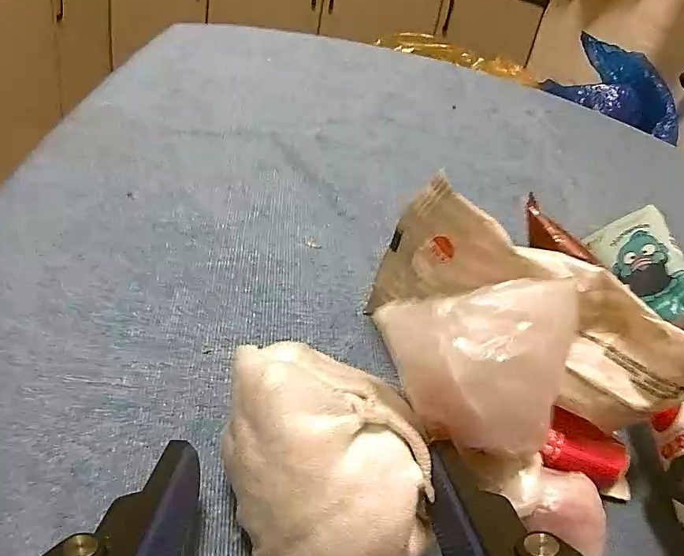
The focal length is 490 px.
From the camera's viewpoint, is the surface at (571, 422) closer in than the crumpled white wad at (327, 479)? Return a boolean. False
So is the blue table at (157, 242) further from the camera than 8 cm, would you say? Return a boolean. True
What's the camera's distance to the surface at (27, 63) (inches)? 37.5 in.
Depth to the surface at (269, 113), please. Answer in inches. 12.2 in.
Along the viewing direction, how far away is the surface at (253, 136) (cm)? 28.3 cm.
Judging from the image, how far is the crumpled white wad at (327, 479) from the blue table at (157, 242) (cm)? 14.0 cm.
